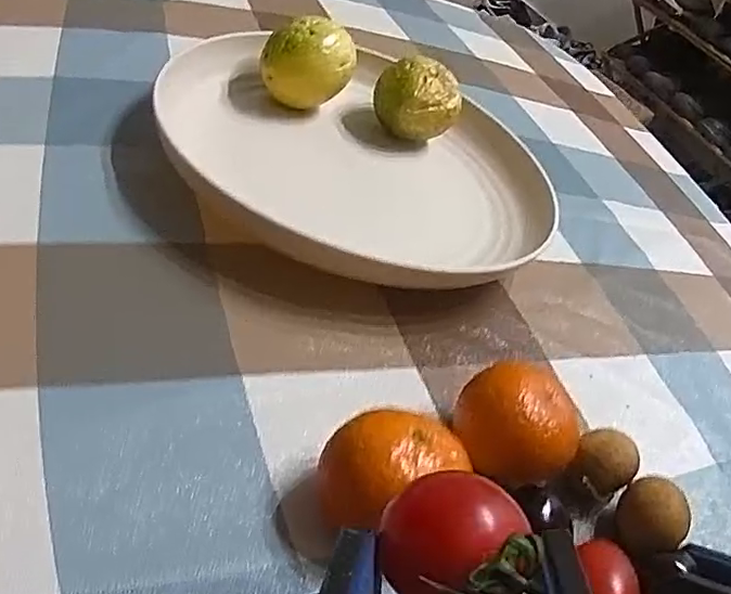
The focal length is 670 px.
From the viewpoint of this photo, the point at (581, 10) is 231.0cm away.
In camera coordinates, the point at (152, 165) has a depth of 26.7cm.
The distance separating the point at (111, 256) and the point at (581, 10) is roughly 252.3cm.
